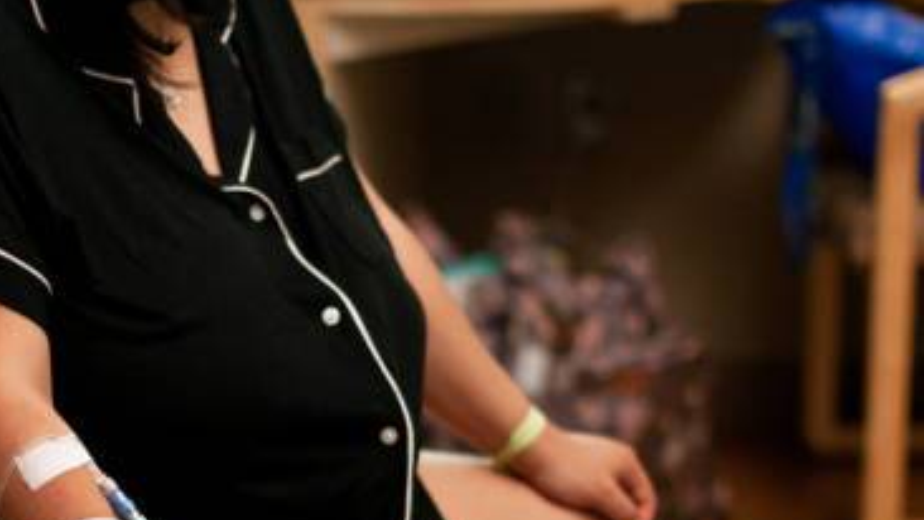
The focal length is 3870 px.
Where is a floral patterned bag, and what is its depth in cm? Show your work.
Pixel: (597, 357)
Edges: (417, 210), (728, 511)
Span in the image = √((728 − 417)² + (511 − 210)²) = 433 px
Actual span ≈ 54.0 cm
Distance from the camera = focal length × actual span ÷ span in the image = 3870 × 54.0 ÷ 433 = 482.6 cm
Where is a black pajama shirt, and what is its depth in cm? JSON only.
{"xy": [150, 316], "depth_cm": 315.0}
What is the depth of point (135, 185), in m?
3.16
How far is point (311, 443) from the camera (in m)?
3.23
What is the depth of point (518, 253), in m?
4.86
